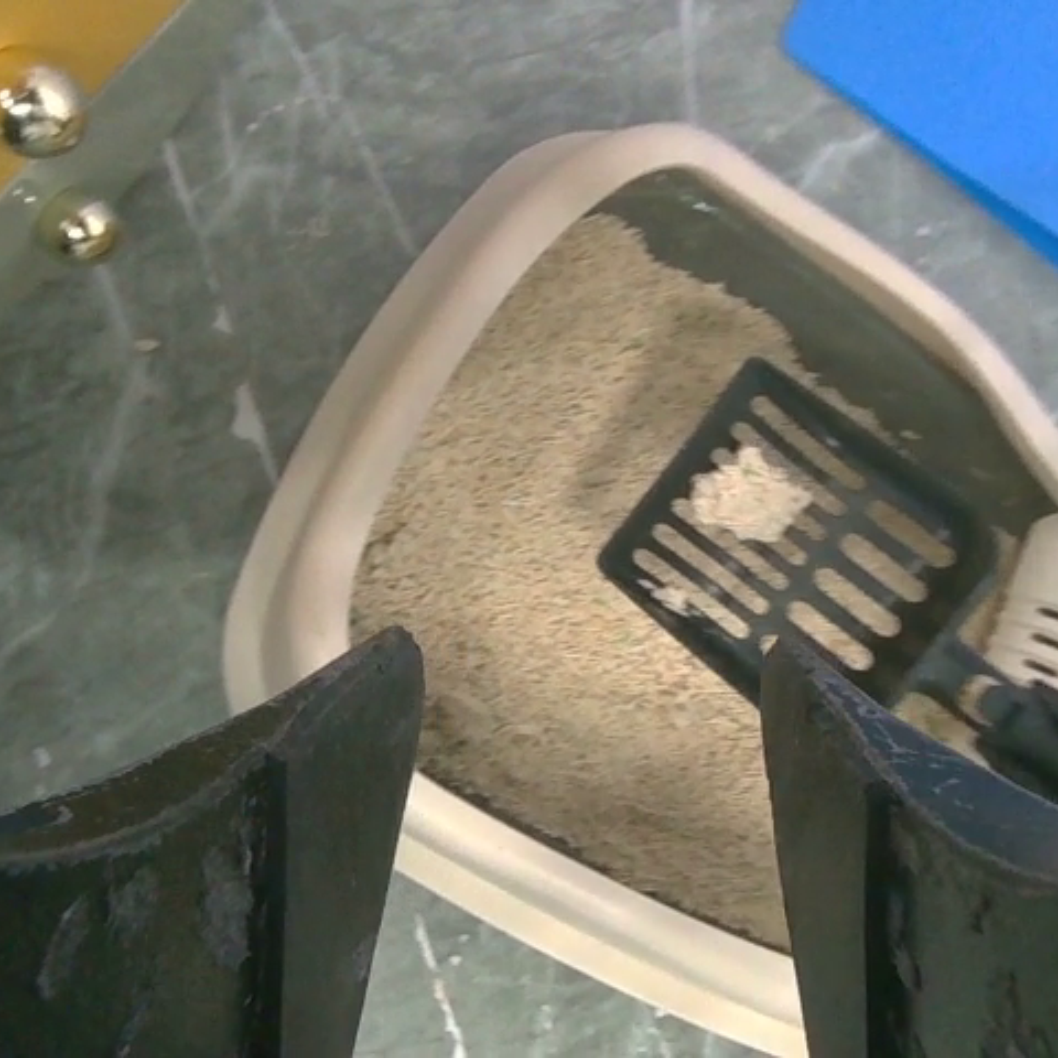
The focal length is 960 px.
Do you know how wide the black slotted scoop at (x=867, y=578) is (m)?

approx. 0.108 metres

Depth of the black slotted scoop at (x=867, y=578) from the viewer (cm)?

approx. 34.3 centimetres

